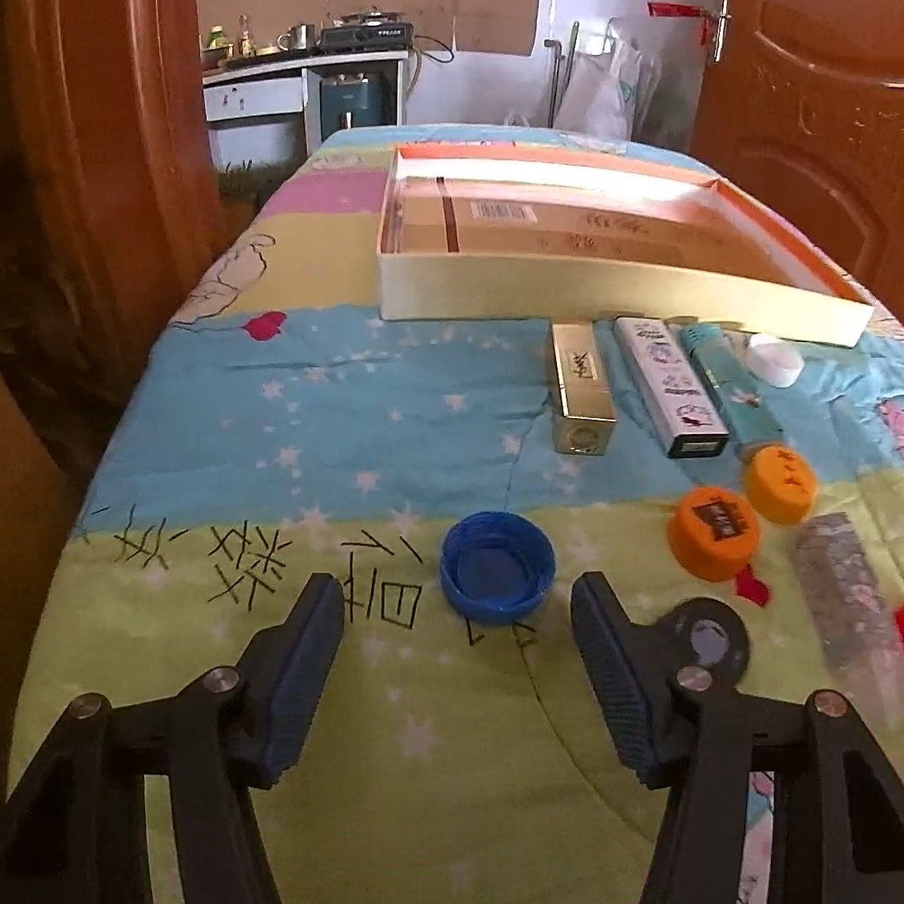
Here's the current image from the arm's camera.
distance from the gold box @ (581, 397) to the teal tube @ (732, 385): 0.078 m
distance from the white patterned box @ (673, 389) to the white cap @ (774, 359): 0.076 m
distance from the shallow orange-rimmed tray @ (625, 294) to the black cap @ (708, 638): 0.162 m
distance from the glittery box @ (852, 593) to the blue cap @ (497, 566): 0.114 m
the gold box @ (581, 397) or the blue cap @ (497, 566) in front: the blue cap
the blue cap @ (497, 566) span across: 0.031 m
